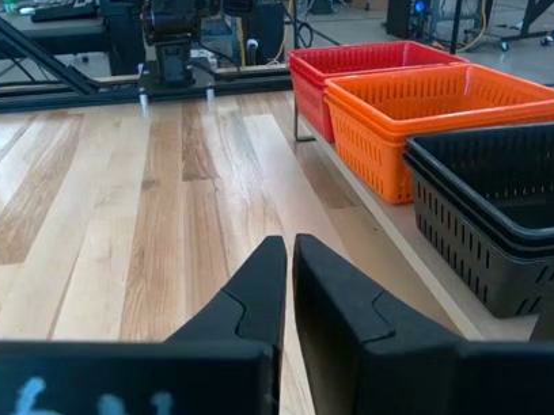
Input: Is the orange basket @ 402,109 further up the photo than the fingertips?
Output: Yes.
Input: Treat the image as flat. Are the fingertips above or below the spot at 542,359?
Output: In the image, the fingertips are above the spot at 542,359.
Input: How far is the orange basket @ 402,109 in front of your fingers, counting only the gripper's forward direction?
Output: 33.3 cm from the fingertips.
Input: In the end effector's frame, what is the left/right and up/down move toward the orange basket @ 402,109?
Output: It's 14.3 cm to the right and 3.2 cm down.
